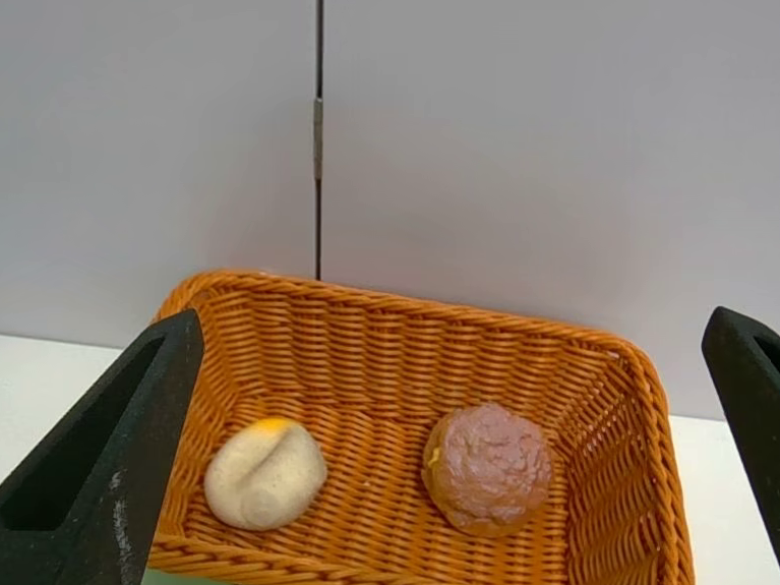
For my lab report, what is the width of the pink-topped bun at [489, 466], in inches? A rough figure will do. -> 3 in
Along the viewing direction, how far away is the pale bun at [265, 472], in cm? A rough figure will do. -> 36 cm
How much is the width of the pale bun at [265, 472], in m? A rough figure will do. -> 0.07 m
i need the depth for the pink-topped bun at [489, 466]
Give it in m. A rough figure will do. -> 0.36 m
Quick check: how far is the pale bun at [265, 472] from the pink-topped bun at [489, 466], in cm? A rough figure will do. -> 12 cm
